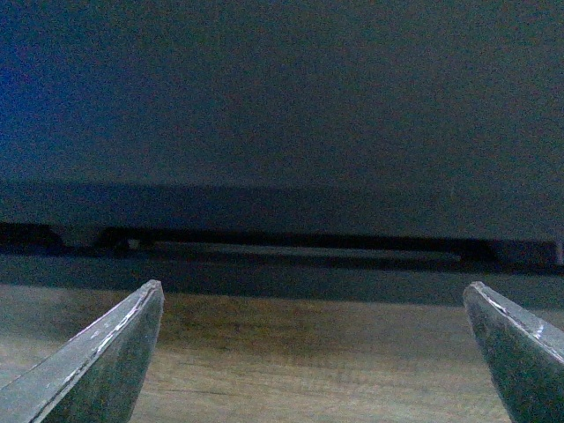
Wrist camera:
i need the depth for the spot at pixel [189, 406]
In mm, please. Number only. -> 410
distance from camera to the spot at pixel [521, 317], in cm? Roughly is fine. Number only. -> 8
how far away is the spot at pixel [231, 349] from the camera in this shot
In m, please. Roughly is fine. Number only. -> 0.44
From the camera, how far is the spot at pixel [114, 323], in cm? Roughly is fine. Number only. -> 8
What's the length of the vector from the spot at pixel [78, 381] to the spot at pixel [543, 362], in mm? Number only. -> 95
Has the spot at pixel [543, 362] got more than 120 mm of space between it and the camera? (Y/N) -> N
